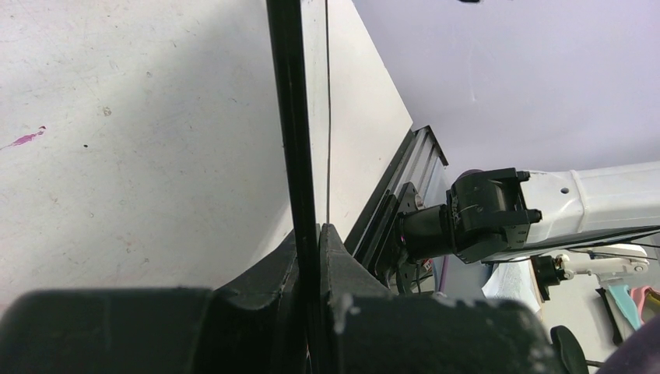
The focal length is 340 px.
Question: From the camera's point of view, is point (300, 218) or point (589, 225) farther away?
Answer: Point (589, 225)

Question: What's the range from the camera to point (322, 30)?
Answer: 435 mm

Question: What's the camera depth reading for point (44, 72)?
Answer: 175 mm

Question: So how far is point (322, 30) from point (621, 161)?
Answer: 542 mm

Question: Need depth of point (49, 240) from the camera.
Answer: 157 mm

Question: Please tell me whether point (255, 44) or point (621, 161) is farther from the camera.
Answer: Point (621, 161)

